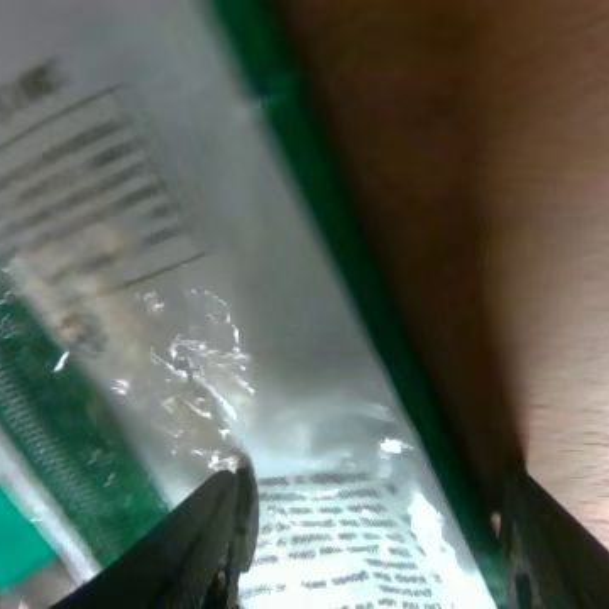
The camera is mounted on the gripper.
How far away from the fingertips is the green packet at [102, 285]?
~0.058 meters
